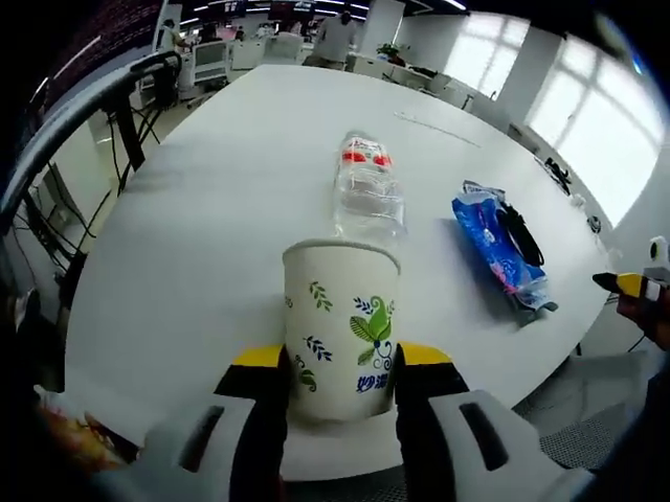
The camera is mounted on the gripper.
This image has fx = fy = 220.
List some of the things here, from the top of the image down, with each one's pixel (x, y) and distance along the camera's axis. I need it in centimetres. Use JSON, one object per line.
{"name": "clear plastic bottle", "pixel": [367, 200], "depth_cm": 17.0}
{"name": "blue plastic packet", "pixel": [475, 209], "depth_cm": 22.9}
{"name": "black cable", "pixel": [509, 218], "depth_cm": 25.1}

